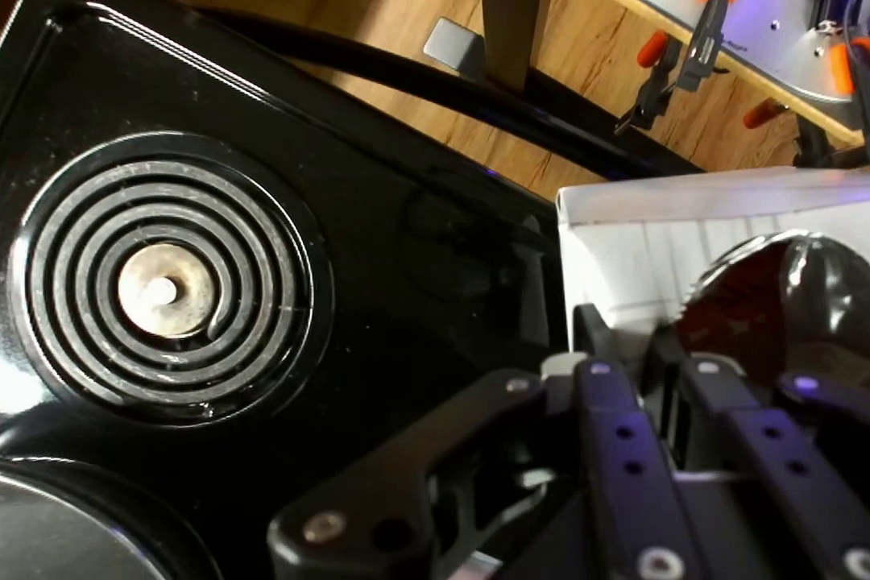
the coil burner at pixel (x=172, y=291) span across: 7.2in
